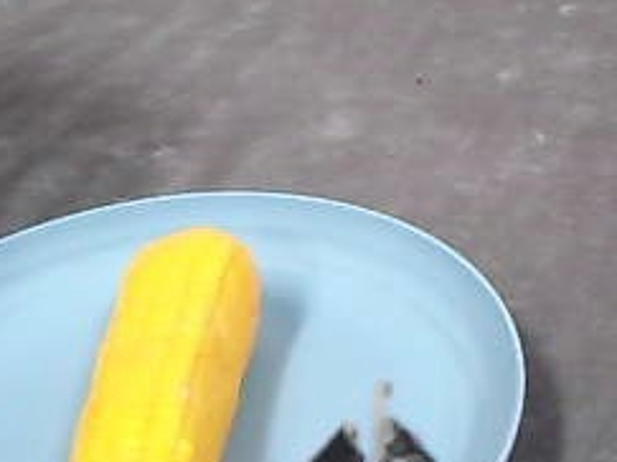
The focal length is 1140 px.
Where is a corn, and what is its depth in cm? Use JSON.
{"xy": [158, 415], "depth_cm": 27.7}
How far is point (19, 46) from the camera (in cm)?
59.2
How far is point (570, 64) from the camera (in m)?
0.523
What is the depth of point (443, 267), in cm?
35.2
